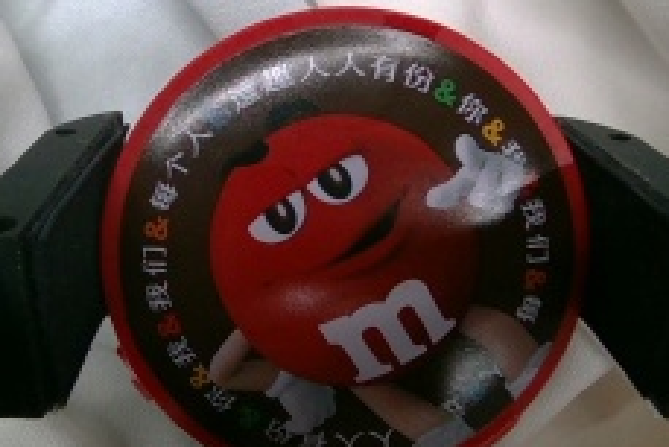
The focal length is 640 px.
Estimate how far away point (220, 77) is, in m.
0.073
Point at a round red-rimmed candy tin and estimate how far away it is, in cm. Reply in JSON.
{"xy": [346, 217], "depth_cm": 7.3}
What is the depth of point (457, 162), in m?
0.074
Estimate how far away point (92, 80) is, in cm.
16.5
